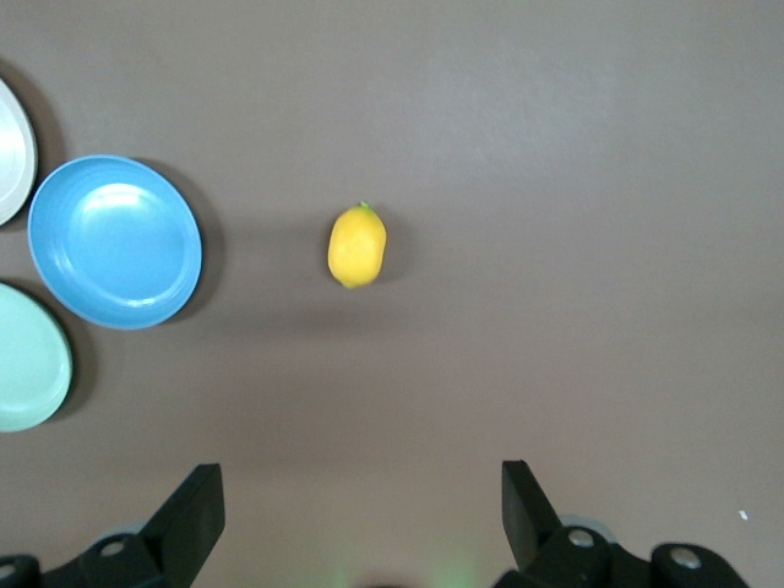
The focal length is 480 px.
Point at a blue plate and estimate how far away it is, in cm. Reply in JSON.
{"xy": [118, 243], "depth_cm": 55.7}
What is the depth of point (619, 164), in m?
0.524
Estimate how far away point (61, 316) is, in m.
0.590
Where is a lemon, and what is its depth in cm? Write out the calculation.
Position in the image: (357, 245)
Edges: (348, 288), (365, 204)
Span in pixels = sqrt((365 - 348)^2 + (288 - 204)^2) = 86 px
Actual span: about 9.3 cm
Distance = focal length * actual span / span in pixels = 480 * 9.3 / 86 = 51.9 cm
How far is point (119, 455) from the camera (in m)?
0.637
